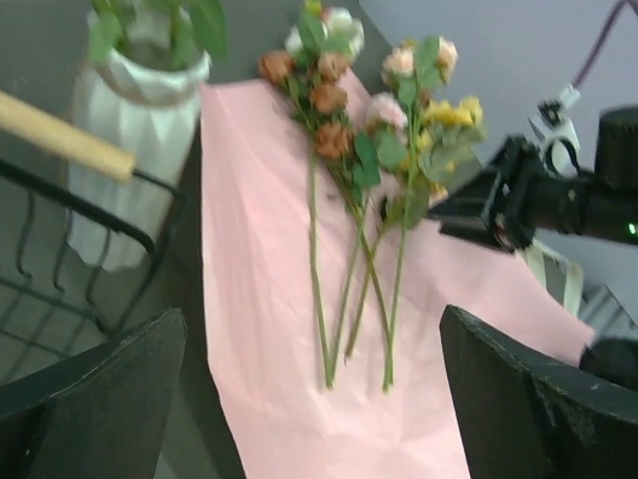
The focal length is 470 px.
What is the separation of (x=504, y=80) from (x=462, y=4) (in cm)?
14.9

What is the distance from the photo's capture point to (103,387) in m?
0.092

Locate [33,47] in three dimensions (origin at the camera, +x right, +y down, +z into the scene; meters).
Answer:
(-0.315, -0.211, 0.515)

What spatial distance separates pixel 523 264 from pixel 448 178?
168mm

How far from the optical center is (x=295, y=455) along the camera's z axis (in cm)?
41.7

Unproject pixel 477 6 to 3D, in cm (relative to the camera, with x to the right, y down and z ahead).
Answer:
(26.3, -38.5, 79.8)

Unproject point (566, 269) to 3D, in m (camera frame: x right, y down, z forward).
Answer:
(0.403, 0.049, 0.775)

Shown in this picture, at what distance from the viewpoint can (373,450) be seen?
0.470 m

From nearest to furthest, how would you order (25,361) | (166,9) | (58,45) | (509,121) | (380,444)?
1. (166,9)
2. (25,361)
3. (380,444)
4. (58,45)
5. (509,121)

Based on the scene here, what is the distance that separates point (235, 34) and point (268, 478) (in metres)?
0.579

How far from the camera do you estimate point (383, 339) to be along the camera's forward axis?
54.1 cm

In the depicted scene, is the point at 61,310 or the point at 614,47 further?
the point at 614,47

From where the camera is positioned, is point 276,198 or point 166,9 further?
point 276,198

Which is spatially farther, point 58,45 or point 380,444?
point 58,45

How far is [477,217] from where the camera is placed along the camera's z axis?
1.569 ft

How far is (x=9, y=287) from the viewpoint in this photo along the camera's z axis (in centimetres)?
38.2

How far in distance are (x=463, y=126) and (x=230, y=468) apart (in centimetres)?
57.2

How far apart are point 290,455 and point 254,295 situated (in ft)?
0.517

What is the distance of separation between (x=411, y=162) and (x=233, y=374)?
0.412 meters

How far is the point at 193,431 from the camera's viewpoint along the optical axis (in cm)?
40.1

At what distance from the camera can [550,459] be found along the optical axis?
0.080 meters

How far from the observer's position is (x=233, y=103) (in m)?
0.603

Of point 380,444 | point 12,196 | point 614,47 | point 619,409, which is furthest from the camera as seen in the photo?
point 614,47
